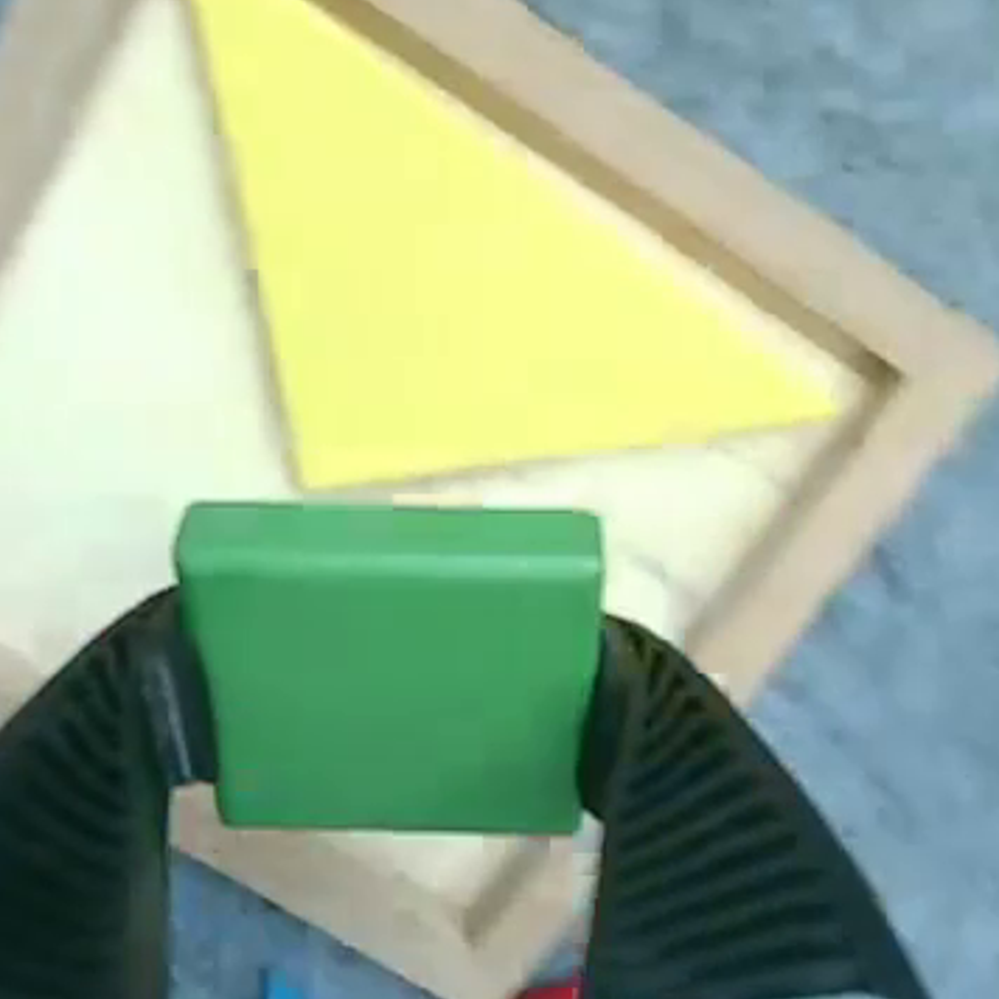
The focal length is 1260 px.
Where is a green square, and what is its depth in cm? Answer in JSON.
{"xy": [402, 655], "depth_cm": 11.7}
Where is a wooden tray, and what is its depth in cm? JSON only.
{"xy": [15, 444], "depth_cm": 17.1}
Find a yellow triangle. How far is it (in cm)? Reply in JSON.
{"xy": [464, 318], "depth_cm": 15.6}
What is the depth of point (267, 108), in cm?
14.9
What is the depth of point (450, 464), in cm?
16.2
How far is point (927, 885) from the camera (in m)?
0.188
